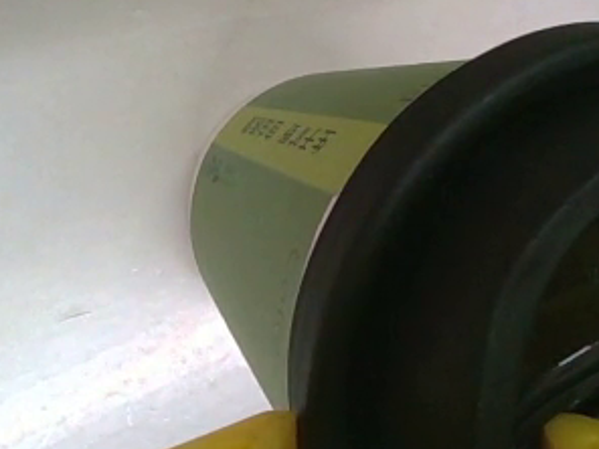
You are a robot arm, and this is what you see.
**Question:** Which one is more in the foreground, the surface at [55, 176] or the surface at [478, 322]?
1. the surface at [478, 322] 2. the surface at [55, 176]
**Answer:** 1

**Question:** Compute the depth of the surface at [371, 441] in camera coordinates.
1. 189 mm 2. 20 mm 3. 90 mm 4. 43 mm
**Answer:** 3

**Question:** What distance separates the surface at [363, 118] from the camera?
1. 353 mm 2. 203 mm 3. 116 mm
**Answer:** 3

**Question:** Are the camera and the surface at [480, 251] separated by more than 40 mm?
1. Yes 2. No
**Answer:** 1

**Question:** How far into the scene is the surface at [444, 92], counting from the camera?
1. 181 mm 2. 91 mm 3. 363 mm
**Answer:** 2

